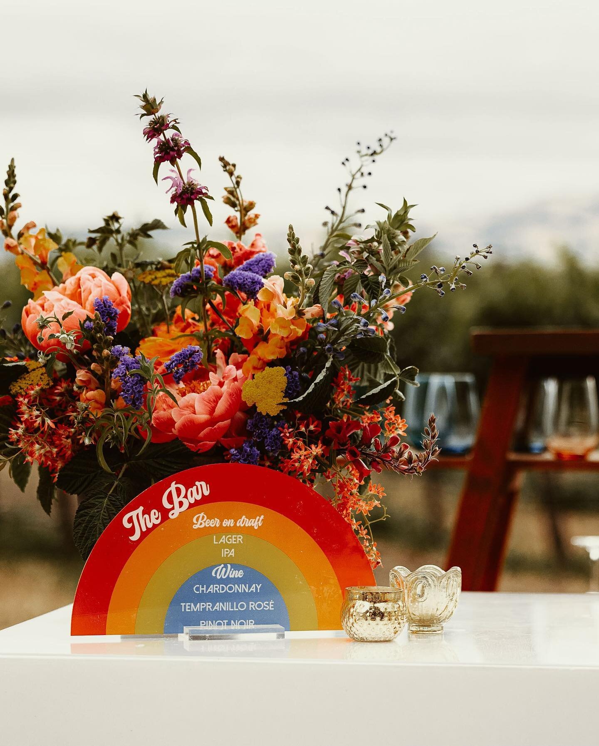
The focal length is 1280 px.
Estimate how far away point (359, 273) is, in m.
1.36
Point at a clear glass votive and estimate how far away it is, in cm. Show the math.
Pixel: (428, 595)
Endpoints: (420, 567), (439, 632)
Span in the image = √((439 − 420)² + (632 − 567)²) = 68 px
Real span ≈ 7.0 cm
Depth = focal length × real span / span in the image = 1280 × 7.0 / 68 = 131.8 cm
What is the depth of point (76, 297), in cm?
140.9
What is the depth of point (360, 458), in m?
1.34
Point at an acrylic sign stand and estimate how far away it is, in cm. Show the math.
Pixel: (219, 558)
Endpoints: (82, 576), (357, 540)
Span in the image = √((357 − 82)² + (576 − 540)²) = 277 px
Real span ≈ 28.5 cm
Depth = focal length × real span / span in the image = 1280 × 28.5 / 277 = 131.7 cm
